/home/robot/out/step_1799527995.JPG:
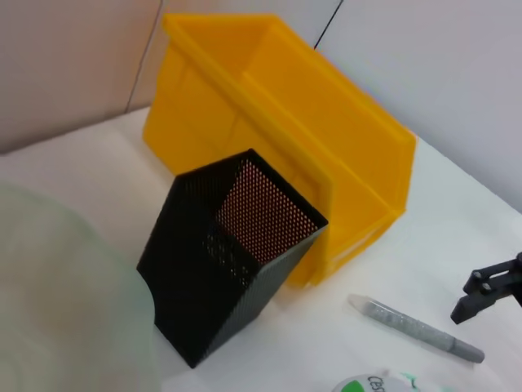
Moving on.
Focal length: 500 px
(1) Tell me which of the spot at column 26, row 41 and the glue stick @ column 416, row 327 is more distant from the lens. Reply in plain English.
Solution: That would be the glue stick @ column 416, row 327.
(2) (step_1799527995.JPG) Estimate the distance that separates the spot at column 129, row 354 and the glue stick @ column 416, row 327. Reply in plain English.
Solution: I get 260 mm.
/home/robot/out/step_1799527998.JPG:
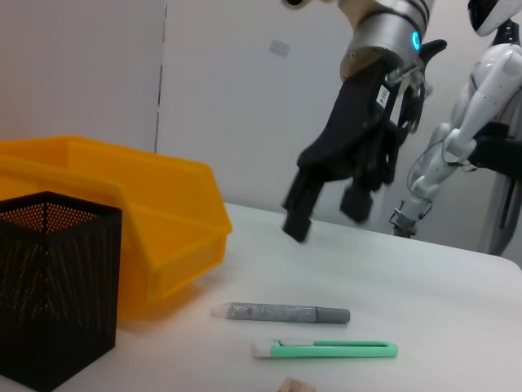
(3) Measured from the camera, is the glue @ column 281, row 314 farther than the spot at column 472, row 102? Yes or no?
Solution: no
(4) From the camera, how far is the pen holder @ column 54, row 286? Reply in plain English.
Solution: Close to 310 mm.
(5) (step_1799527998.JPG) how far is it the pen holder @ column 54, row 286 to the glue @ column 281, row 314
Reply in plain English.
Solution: It's about 211 mm.
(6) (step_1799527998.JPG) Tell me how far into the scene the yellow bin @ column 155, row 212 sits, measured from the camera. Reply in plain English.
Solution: I'd say 533 mm.
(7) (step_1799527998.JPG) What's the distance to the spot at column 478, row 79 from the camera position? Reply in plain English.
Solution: 1822 mm, roughly.
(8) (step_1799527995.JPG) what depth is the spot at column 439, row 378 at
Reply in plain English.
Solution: It's 411 mm away.
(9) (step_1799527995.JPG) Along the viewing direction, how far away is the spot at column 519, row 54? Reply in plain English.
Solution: Depth: 657 mm.
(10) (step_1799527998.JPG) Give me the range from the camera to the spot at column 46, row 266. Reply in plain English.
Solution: The spot at column 46, row 266 sits about 301 mm away.
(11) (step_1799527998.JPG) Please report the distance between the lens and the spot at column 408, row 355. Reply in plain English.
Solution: Somewhere near 426 mm.
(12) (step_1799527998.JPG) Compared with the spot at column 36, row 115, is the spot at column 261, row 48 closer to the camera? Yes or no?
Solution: no
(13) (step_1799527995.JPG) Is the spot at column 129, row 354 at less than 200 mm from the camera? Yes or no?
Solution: no
